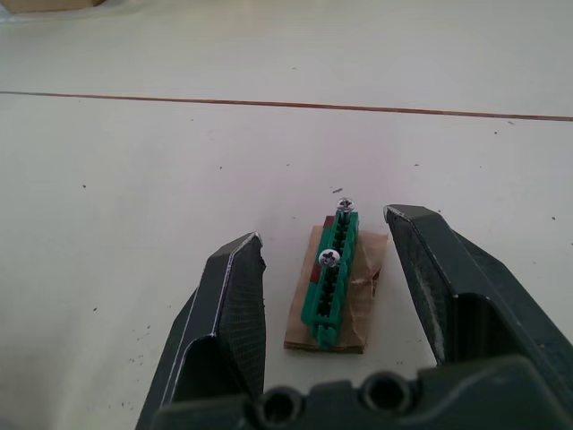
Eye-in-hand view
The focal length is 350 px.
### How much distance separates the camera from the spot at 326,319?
It's roughly 9.8 cm from the lens.

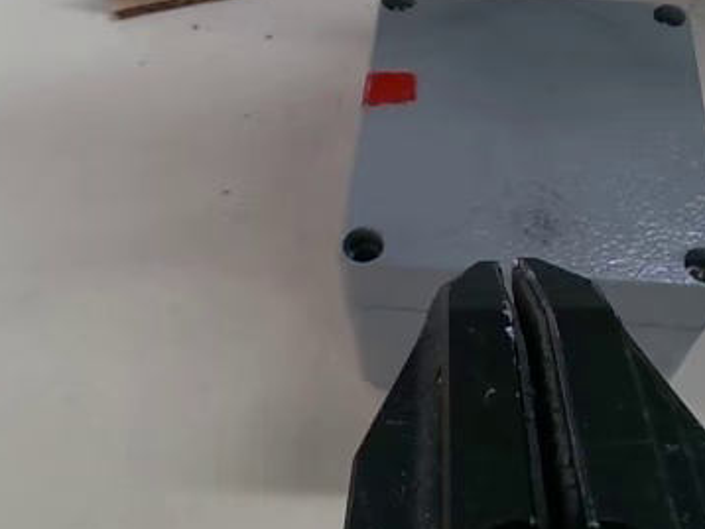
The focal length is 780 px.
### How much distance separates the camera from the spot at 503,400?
It's roughly 6.7 cm from the lens.

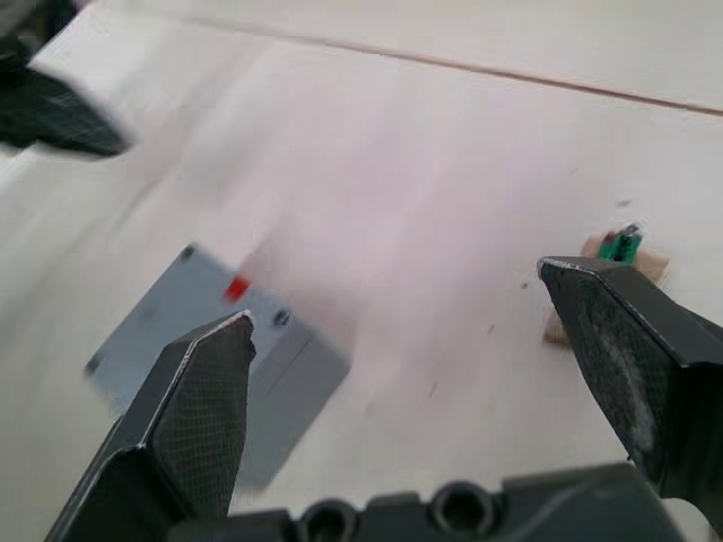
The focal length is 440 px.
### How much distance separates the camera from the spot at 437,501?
It's roughly 5.4 cm from the lens.

